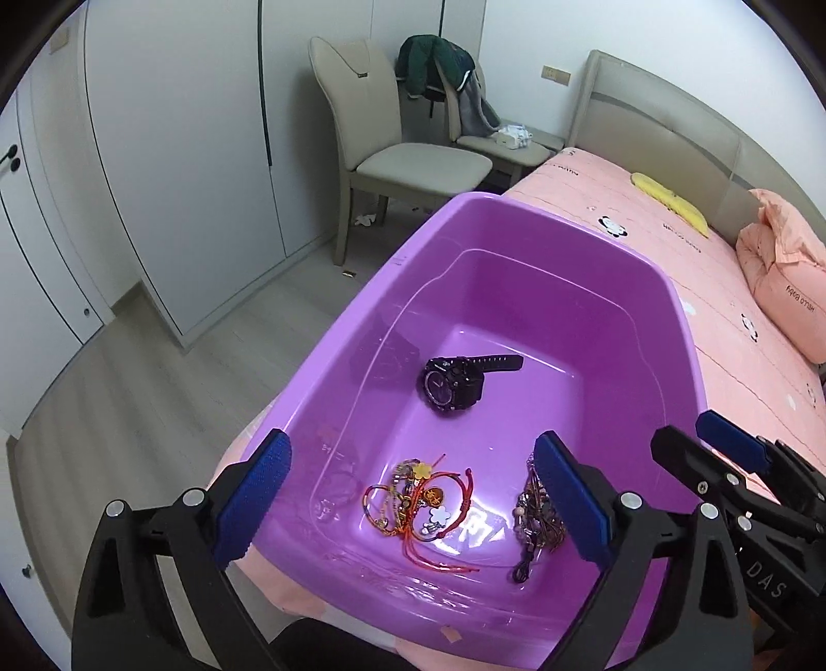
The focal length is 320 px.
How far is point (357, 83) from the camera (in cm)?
73.9
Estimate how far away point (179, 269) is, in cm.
76.3
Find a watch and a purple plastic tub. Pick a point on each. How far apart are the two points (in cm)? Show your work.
Watch: at (451, 383), depth ≈ 31.1 cm
Purple plastic tub: at (497, 275), depth ≈ 35.7 cm
Offset in the image plane ≈ 13.3 cm
Depth offset = 35.7 - 31.1 = 4.6 cm
Total distance = √(offset in the image plane² + depth offset²) = √(13.3² + 4.6²) = 14.1 cm
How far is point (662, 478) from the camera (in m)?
0.160
